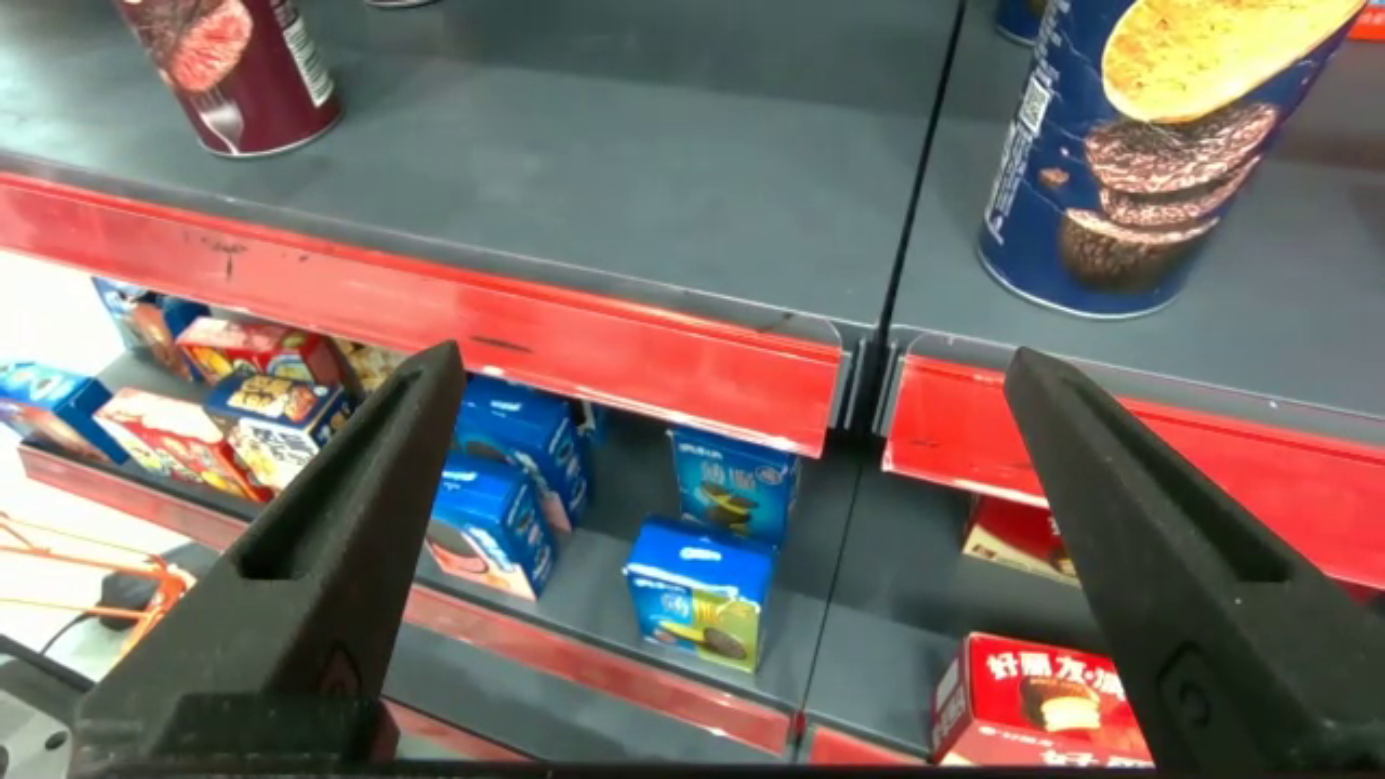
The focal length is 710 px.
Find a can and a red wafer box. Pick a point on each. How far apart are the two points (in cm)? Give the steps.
Can: at (1171, 78), depth ≈ 16.9 cm
Red wafer box: at (228, 347), depth ≈ 70.7 cm
Offset across the image ≈ 58.2 cm
Depth offset = 70.7 - 16.9 = 53.8 cm
Total distance = sqrt(offset across the image^2 + depth offset^2) = sqrt(58.2^2 + 53.8^2) = 79.3 cm
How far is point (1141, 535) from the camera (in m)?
0.086
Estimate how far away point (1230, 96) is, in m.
0.167
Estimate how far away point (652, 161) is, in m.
0.305
